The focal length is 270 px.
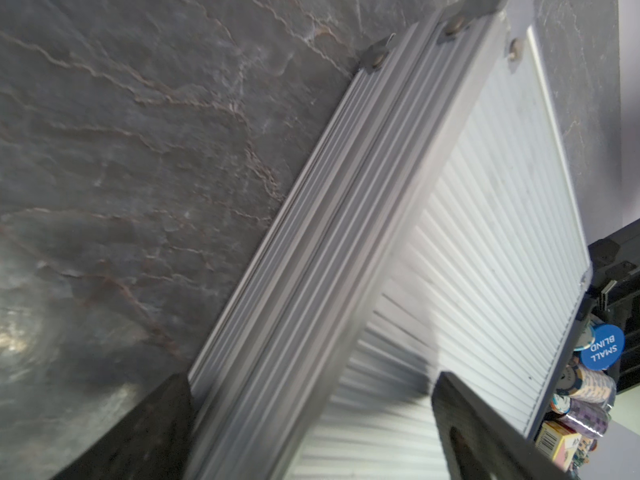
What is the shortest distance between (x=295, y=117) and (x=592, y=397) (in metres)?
0.406

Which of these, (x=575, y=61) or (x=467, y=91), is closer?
(x=467, y=91)

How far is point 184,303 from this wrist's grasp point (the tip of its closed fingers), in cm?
5.6

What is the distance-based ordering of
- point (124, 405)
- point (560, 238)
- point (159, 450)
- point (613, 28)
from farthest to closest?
point (613, 28), point (560, 238), point (124, 405), point (159, 450)

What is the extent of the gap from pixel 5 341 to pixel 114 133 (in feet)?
0.221

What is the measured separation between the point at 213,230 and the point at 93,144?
0.045 meters

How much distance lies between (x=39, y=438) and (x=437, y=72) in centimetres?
16.9

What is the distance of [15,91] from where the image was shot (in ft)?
0.223

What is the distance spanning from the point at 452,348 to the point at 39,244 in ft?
0.480

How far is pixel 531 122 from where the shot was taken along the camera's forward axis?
11.1 cm

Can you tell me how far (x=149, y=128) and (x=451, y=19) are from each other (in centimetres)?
10.4

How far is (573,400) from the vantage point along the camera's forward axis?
33.8 centimetres

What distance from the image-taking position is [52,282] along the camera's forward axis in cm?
8.0

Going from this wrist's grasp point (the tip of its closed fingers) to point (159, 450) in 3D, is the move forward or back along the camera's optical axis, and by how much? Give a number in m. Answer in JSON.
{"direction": "back", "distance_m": 0.028}

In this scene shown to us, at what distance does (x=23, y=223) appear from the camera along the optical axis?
73 mm

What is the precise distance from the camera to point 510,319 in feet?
0.465

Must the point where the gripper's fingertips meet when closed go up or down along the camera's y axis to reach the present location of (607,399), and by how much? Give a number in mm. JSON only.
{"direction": "down", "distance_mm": 114}

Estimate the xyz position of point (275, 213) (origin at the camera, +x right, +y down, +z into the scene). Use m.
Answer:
(-0.020, -0.011, 0.119)

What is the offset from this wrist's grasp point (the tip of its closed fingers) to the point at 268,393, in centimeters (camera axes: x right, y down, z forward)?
(-0.9, -1.1, -2.5)

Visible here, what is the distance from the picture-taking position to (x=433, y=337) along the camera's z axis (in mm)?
101

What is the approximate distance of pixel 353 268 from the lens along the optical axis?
0.240 feet

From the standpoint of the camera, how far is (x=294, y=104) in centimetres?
11.4

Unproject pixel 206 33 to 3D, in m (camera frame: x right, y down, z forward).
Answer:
(-0.040, -0.068, 0.091)

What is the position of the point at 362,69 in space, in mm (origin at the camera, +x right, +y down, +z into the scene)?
(19, -74, 125)

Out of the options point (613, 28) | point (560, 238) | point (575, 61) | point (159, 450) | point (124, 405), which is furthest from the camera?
point (613, 28)

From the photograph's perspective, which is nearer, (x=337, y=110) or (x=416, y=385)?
(x=416, y=385)
